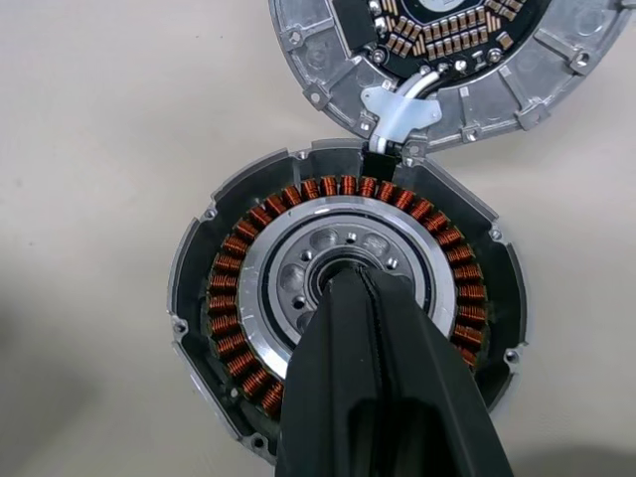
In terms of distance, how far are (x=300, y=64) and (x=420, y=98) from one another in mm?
37

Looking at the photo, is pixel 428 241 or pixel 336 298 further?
pixel 428 241

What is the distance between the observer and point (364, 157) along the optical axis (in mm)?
119

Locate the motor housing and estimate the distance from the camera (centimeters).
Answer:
(269, 281), 10.8 centimeters

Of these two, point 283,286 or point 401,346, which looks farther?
point 283,286

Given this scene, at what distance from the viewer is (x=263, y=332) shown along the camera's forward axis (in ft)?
0.341

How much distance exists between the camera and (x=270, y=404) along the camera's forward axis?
9.9cm

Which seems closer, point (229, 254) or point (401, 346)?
point (401, 346)

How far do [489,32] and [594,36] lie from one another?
2.7 centimetres

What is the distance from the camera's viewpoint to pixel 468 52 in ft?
0.367

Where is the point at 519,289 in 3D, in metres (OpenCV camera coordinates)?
(0.056, 0.014, 0.108)

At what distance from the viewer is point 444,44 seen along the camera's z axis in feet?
0.367

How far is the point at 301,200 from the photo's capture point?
0.115 metres

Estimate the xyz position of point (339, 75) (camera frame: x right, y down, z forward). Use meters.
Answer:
(0.006, -0.049, 0.116)

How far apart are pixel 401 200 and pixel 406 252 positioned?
15 mm

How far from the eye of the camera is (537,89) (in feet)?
0.368

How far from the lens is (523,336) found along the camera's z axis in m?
0.105

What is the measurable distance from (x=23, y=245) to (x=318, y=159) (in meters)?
0.125
